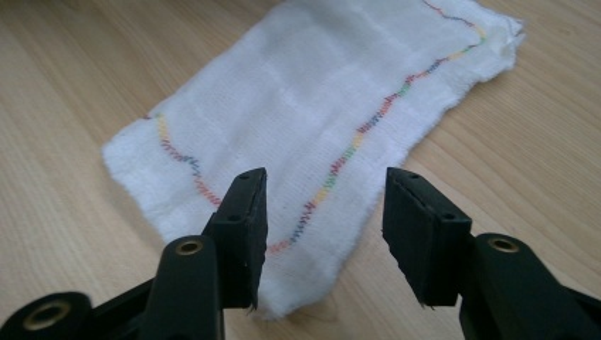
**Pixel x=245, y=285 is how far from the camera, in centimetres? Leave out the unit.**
7.3

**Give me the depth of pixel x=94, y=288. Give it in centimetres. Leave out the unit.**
13.4

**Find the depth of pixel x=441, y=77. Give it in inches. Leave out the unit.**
8.5

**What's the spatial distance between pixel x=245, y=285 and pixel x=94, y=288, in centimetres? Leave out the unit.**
10.2

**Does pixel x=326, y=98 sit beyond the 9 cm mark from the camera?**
Yep

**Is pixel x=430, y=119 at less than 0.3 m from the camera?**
Yep

